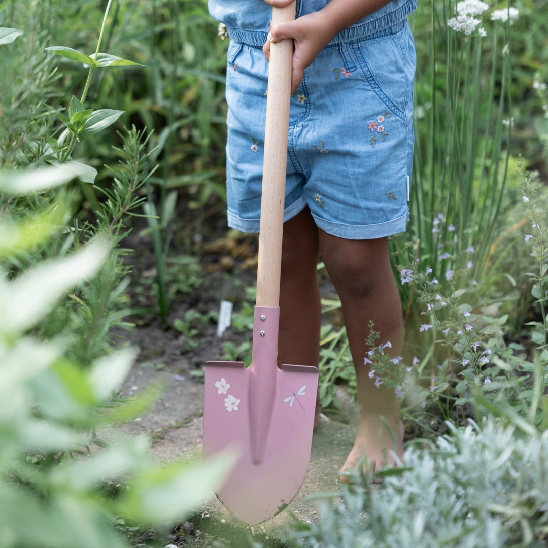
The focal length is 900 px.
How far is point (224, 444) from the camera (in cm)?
105.2
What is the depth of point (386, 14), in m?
1.052
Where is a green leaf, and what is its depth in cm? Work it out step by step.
Position in the image: (173, 488)
Endpoints: (116, 512), (235, 461)
Size in pixels = sqrt((235 - 116)^2 + (512 - 461)^2) = 129 px
Physical size ≈ 9.0 cm
Depth = focal length * physical size / size in pixels = 900 * 9.0 / 129 = 62.8 cm
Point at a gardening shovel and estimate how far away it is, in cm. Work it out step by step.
Position in the image: (265, 389)
Endpoints: (253, 524), (287, 6)
Size in pixels = sqrt((287 - 253)^2 + (524 - 6)^2) = 519 px
Physical size ≈ 60.6 cm
Depth = focal length * physical size / size in pixels = 900 * 60.6 / 519 = 105.1 cm
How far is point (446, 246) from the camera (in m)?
1.286
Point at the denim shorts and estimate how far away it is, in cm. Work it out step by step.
Position in the image: (330, 136)
Endpoints: (231, 226), (413, 55)
Size in pixels = sqrt((413 - 231)^2 + (226 - 55)^2) = 250 px
Physical size ≈ 30.0 cm
Depth = focal length * physical size / size in pixels = 900 * 30.0 / 250 = 108.0 cm
